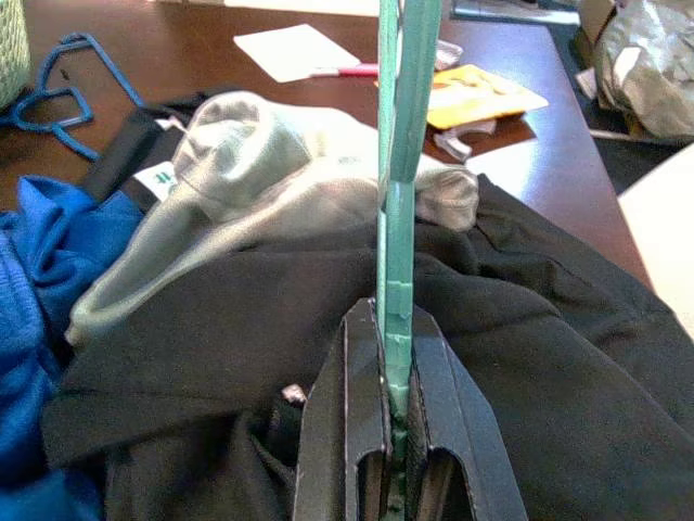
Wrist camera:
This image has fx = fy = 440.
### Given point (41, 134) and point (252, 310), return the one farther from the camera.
Point (41, 134)

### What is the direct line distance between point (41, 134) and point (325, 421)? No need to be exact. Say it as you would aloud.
Four hundred twenty-four millimetres

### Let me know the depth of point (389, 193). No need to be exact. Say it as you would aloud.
Seventy-six millimetres

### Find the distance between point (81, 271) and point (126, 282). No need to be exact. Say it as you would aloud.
Thirty-eight millimetres

